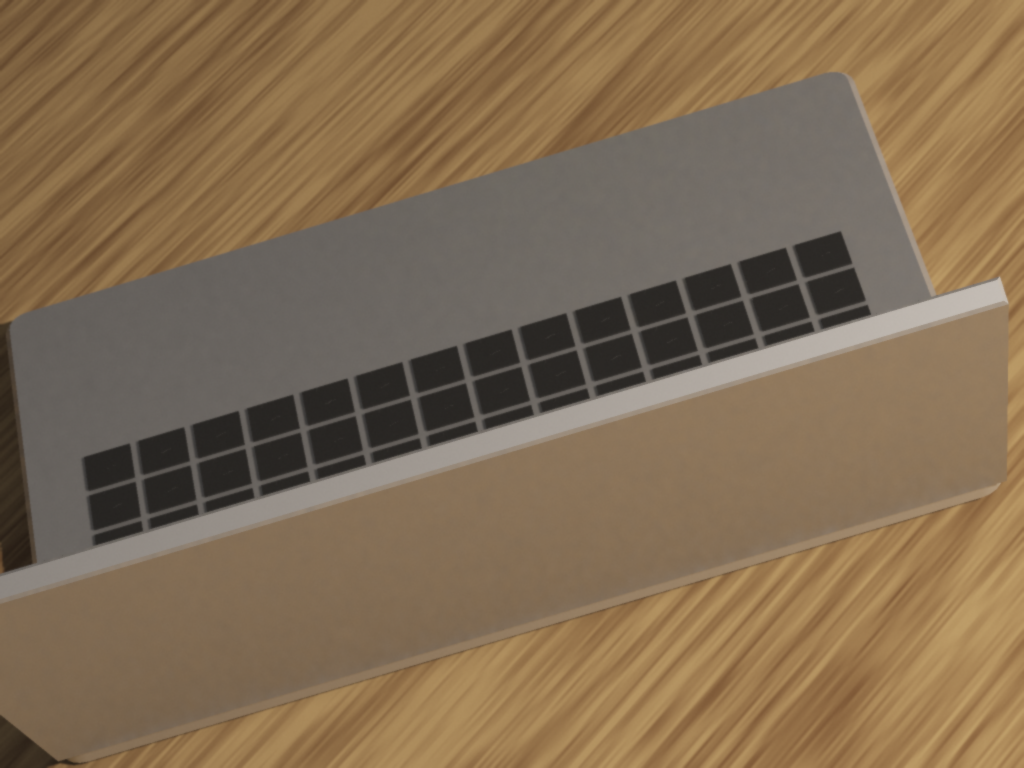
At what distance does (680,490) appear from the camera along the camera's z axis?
1.146 meters

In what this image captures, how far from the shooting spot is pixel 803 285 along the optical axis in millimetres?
1315

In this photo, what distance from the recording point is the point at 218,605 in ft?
3.704

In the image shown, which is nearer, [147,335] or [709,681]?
[709,681]

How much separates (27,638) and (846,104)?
40.1 centimetres

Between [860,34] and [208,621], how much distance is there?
0.396 meters

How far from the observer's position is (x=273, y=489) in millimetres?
1305

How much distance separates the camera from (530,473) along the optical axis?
3.570ft

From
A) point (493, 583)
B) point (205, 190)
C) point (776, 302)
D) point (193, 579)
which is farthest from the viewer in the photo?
point (205, 190)

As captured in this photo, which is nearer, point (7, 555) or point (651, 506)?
point (651, 506)

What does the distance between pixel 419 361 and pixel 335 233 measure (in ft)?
0.260

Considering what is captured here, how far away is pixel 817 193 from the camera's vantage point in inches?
52.98

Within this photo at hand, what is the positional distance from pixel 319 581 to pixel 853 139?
1.037ft

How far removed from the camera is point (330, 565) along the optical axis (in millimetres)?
1121

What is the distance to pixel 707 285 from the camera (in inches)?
52.16

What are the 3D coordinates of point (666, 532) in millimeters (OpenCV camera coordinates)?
(46, 44, 1187)

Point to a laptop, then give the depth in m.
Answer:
[466,357], 1.329 m

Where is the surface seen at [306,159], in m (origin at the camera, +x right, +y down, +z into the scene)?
(-0.074, -0.081, 1.441)
